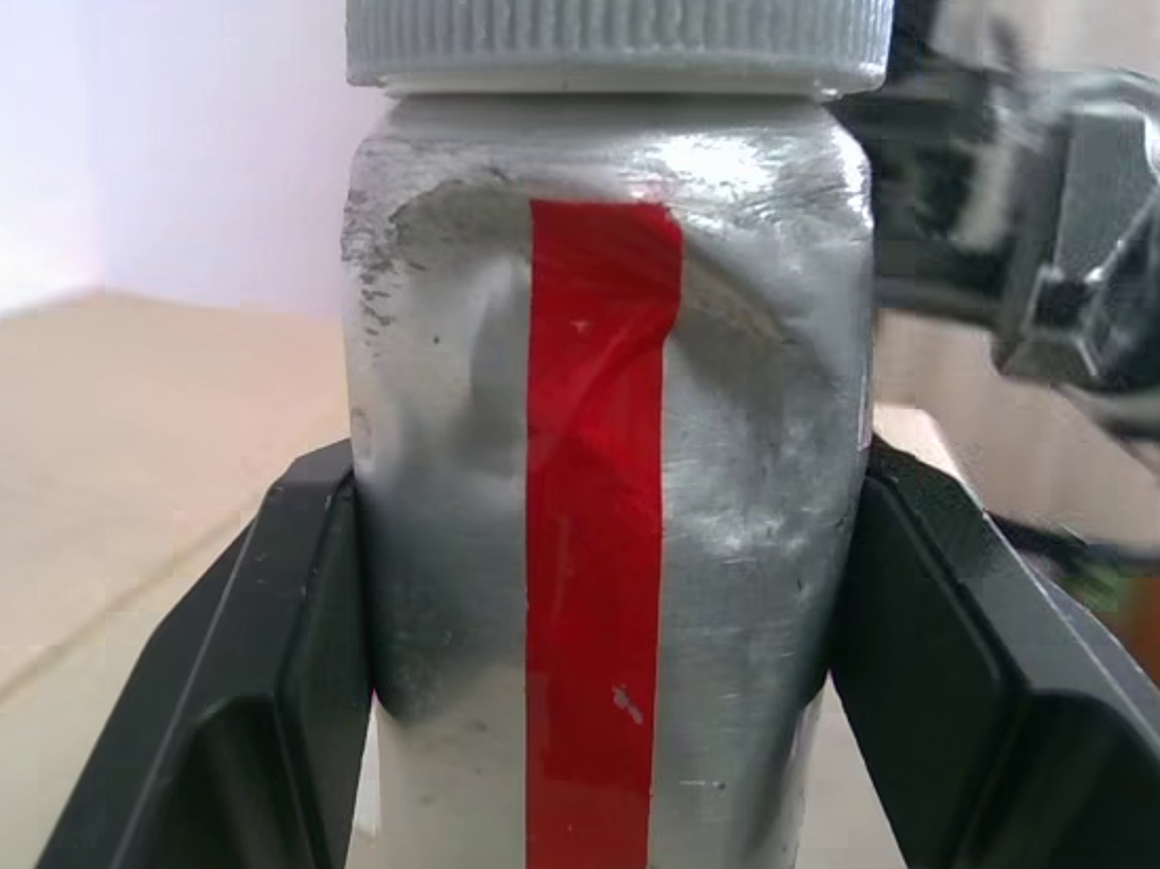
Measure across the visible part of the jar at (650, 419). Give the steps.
Actual size ≈ 4.6 cm
Endpoints: (350, 412), (867, 425)
Size in pixels = √((867 − 350)² + (425 − 412)²) = 517 px
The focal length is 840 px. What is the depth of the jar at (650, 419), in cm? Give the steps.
Depth = focal length × actual size / size in pixels = 840 × 4.6 / 517 = 7.5 cm
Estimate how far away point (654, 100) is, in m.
0.064
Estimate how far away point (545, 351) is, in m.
0.065
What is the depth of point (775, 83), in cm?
6.4
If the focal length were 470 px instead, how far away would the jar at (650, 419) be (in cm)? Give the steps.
Depth = focal length × actual size / size in pixels = 470 × 4.6 / 517 = 4.2 cm
